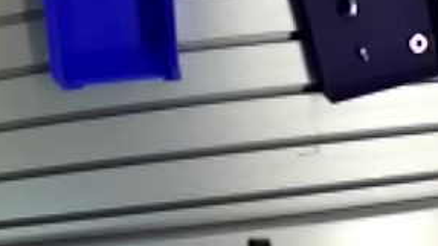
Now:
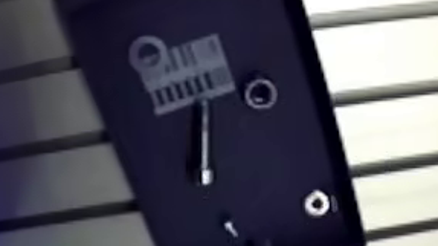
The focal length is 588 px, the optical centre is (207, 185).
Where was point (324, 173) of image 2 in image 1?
[425, 21]
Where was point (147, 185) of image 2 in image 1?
[312, 12]
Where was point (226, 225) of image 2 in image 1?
[361, 50]
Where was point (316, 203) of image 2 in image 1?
[418, 43]
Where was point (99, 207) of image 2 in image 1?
[271, 34]
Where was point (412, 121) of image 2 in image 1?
out of view
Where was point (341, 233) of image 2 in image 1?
[435, 65]
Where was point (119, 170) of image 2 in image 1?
[289, 7]
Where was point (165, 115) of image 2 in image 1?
out of view
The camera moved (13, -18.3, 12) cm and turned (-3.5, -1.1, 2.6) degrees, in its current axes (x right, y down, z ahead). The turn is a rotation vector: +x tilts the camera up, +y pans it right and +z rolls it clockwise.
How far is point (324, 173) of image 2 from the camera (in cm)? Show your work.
Same point in image 1: (425, 21)
Lens distortion: too large to triangulate
Estimated depth ≈ 36.6 cm
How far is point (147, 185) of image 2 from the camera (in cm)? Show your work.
Same point in image 1: (312, 12)
Lens distortion: too large to triangulate
Estimated depth ≈ 36.7 cm
